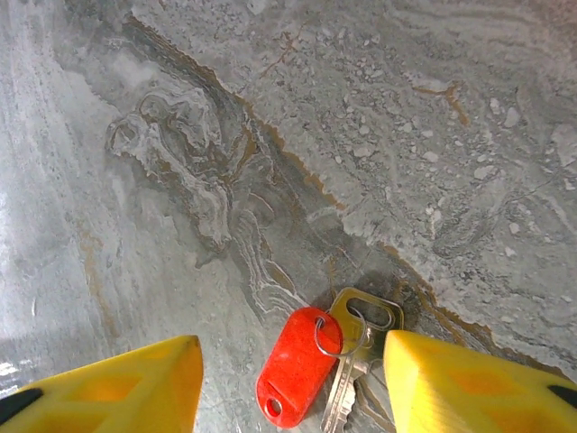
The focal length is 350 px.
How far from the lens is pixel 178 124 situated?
0.17 meters

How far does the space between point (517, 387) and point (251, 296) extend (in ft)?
0.32

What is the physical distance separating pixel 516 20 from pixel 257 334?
0.444ft

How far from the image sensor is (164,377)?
0.07 m

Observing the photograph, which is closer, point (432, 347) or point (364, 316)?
point (432, 347)

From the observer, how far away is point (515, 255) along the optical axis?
0.323 feet

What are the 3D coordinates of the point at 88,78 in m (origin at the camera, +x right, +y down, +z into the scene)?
(-0.118, -0.081, 0.206)

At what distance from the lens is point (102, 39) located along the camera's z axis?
0.660ft

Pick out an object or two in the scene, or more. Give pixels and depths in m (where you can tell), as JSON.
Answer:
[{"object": "silver key", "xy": [361, 316], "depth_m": 0.116}, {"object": "small ring", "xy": [329, 336]}]

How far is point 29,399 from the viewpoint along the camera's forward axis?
0.204 ft

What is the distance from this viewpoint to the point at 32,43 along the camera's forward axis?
9.47 inches

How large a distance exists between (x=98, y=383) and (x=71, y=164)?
7.03 inches

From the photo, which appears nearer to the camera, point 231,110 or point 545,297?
point 545,297

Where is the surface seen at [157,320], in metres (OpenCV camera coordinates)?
(-0.063, 0.049, 0.166)

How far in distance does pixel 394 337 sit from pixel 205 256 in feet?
0.30

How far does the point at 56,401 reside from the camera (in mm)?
61

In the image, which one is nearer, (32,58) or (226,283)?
(226,283)

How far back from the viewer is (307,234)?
130mm
